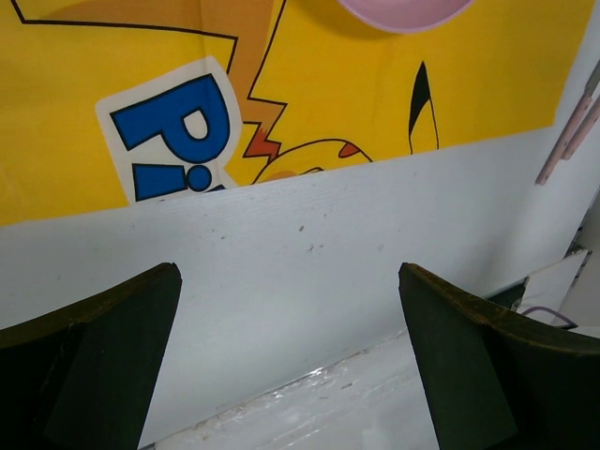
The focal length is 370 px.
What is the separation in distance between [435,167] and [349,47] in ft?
0.538

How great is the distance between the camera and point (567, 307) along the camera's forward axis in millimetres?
768

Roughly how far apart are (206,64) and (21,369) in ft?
0.638

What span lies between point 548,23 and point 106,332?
1.439 feet

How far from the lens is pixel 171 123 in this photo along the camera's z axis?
0.730ft

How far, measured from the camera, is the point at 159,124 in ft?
0.720

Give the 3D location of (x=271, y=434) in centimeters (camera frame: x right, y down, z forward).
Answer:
(-3.9, 25.5, 45.4)

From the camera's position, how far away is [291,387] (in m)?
0.427

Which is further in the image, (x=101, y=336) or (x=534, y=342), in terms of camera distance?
(x=101, y=336)

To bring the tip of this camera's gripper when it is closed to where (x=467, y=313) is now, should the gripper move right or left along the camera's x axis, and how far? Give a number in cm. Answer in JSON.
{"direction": "right", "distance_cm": 4.7}

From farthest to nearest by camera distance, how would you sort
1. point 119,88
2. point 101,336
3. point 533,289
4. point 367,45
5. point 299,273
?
1. point 533,289
2. point 299,273
3. point 367,45
4. point 119,88
5. point 101,336

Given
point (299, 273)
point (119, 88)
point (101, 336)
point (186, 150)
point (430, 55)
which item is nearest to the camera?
point (101, 336)

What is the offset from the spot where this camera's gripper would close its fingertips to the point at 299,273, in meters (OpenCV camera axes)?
(0.003, 0.024, 0.195)

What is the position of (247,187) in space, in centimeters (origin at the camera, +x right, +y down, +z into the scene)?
(-4.1, -3.1, 27.3)

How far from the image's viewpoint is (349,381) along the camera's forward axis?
0.485 m

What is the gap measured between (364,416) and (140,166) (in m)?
0.507

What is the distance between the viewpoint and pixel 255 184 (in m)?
0.271

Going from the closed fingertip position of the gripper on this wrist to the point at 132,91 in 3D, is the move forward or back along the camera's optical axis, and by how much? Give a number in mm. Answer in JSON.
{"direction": "forward", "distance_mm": 54}

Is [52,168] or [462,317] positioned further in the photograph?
[52,168]

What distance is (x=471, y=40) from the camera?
308 mm

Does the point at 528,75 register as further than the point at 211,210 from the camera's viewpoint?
Yes

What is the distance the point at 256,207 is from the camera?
28.5cm

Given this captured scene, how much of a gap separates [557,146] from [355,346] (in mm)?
362

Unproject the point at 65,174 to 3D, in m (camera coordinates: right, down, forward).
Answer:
(-0.136, -0.032, 0.207)

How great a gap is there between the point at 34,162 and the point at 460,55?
1.060ft

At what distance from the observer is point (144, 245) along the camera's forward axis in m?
0.254

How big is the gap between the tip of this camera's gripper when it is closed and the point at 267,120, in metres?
0.140
